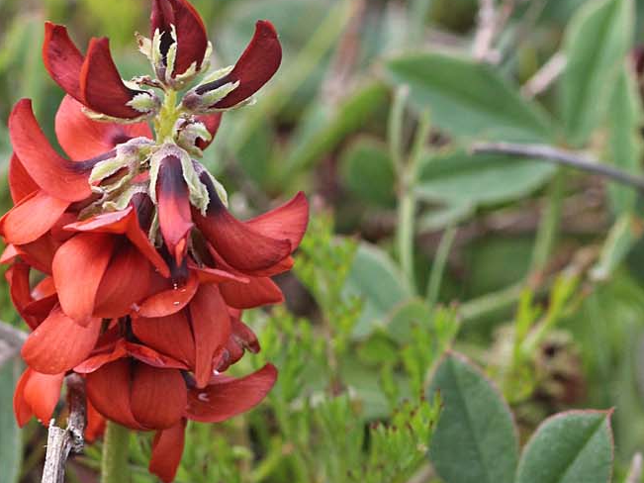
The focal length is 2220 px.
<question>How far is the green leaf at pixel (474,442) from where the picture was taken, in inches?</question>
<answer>In camera coordinates, the green leaf at pixel (474,442) has a depth of 11.5 inches.</answer>
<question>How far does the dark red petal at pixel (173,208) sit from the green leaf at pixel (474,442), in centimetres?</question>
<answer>Taking depth into account, the green leaf at pixel (474,442) and the dark red petal at pixel (173,208) are 6.5 centimetres apart.</answer>
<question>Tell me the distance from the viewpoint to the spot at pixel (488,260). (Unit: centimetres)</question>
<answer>From the lens, the spot at pixel (488,260) is about 36.4 centimetres away.</answer>
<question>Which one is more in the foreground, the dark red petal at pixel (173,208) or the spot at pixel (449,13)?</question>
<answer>In the depth comparison of the dark red petal at pixel (173,208) and the spot at pixel (449,13), the closer one is the dark red petal at pixel (173,208).</answer>
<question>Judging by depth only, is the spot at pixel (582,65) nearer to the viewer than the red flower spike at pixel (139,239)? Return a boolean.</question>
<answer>false</answer>
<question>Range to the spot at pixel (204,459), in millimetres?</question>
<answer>The spot at pixel (204,459) is at a depth of 290 millimetres.</answer>
